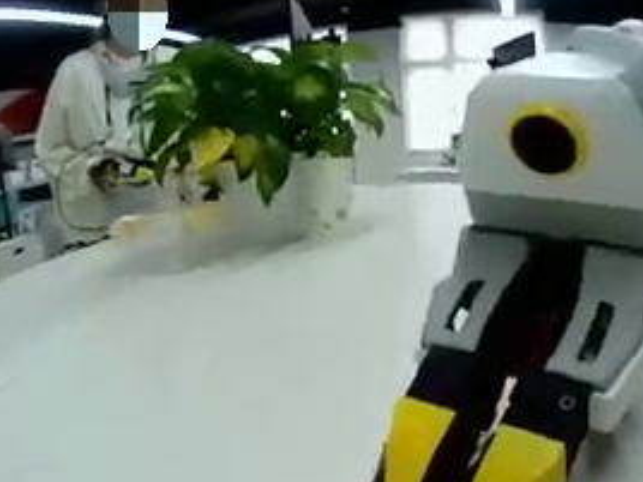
person visible? Answer yes or no.
yes
Next: pixel (320, 310) or pixel (274, 416), which is closer to the camera?
pixel (274, 416)
If you measured straight from pixel (8, 171) to pixel (248, 380) with a ruler, what would you get (cm)?
447.4 cm
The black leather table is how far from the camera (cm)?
I can't tell, because I don't see any black leather table.
